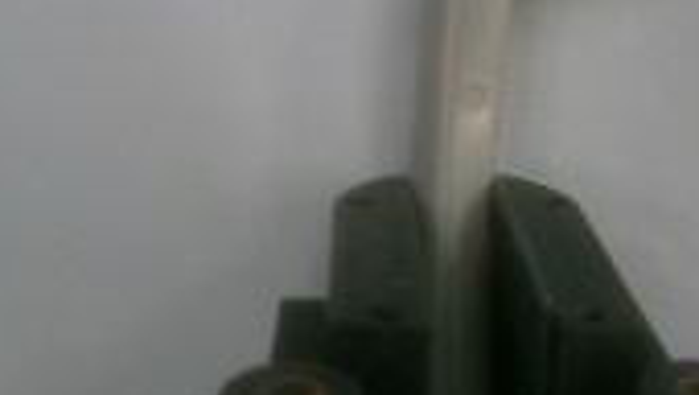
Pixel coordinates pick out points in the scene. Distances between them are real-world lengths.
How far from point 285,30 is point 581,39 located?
3.9 centimetres

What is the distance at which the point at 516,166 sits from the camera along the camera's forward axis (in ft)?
0.329

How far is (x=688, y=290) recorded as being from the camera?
11.3cm

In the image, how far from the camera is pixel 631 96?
0.115 metres

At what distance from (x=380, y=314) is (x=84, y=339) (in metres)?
0.057

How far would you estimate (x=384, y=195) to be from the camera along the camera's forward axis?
0.092 meters

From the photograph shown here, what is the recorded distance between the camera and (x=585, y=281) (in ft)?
0.250

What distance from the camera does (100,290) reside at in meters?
0.117

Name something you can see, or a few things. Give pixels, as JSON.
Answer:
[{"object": "hanger", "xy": [470, 88]}]

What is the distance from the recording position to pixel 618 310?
7.3cm

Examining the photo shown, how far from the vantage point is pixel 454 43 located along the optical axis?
3.71 inches

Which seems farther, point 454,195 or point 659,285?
point 659,285

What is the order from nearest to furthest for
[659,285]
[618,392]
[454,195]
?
[618,392] → [454,195] → [659,285]

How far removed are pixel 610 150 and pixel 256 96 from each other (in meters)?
0.046

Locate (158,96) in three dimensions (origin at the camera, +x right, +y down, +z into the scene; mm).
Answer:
(-25, -13, 118)

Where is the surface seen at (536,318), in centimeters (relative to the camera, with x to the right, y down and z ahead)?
(1.6, 1.0, 7.5)

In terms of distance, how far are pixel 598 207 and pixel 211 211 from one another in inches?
1.96

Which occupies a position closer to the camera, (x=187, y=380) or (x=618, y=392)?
(x=618, y=392)
